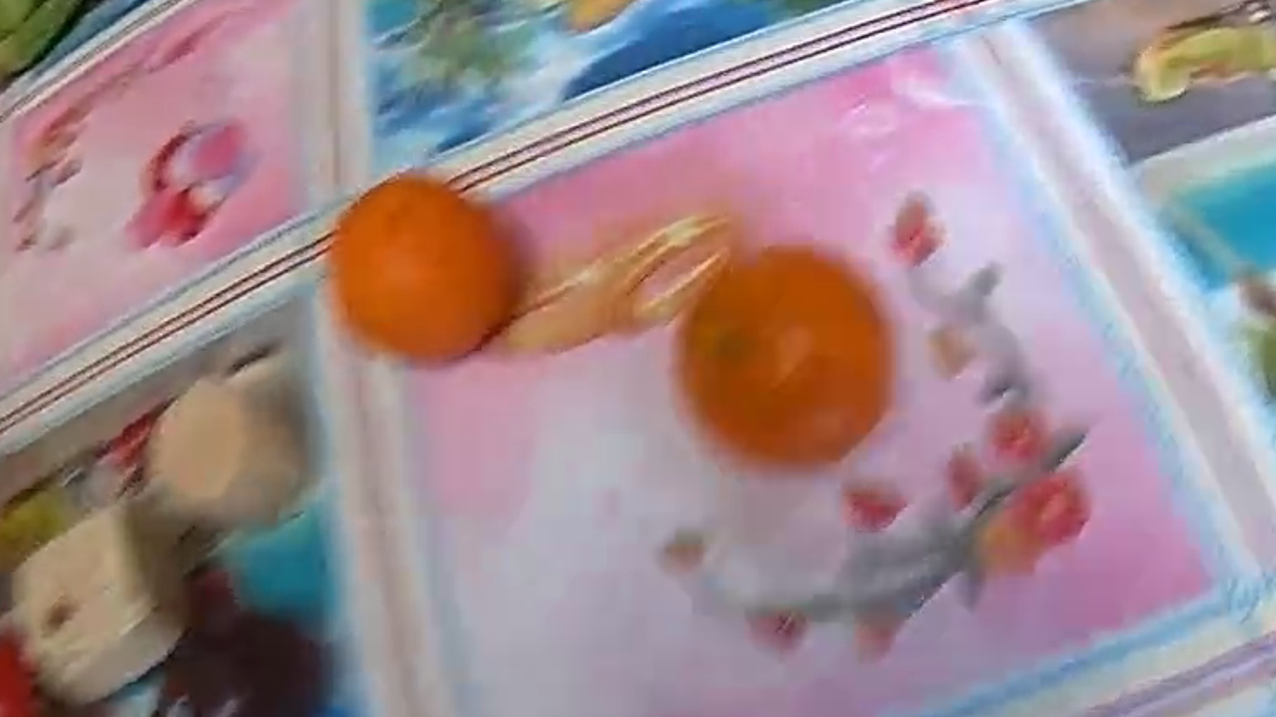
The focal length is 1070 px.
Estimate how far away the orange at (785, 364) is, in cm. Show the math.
Real size ≈ 3.4 cm
Edges: (785, 247), (785, 467)
Apparent size = 467 − 247 = 220 px
Depth = focal length × real size / apparent size = 1070 × 3.4 / 220 = 16.5 cm
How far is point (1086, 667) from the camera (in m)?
0.156
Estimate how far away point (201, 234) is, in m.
0.240
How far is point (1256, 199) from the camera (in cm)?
18.0
